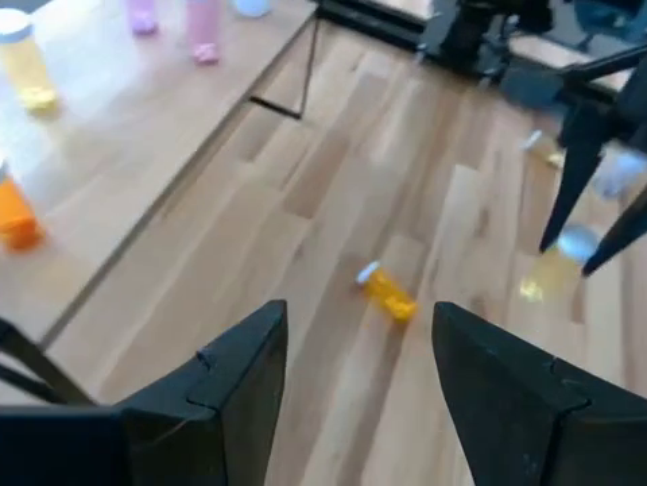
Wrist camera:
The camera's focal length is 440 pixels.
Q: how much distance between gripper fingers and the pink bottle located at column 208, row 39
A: Approx. 35 cm
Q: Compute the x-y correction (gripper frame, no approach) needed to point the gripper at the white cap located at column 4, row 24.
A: 20 cm left; 9 cm up
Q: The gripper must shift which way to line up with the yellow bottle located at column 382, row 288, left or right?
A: Right
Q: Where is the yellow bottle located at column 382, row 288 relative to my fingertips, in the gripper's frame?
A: 4 cm right; 13 cm down; 29 cm forward
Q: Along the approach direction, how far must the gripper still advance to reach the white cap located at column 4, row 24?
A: Approx. 19 cm
